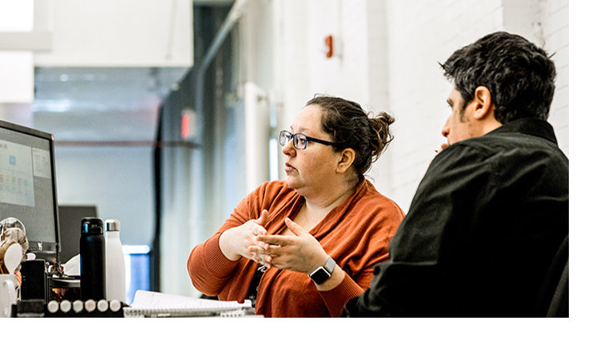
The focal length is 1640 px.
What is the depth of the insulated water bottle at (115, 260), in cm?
547.2
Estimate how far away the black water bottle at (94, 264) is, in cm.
542.0
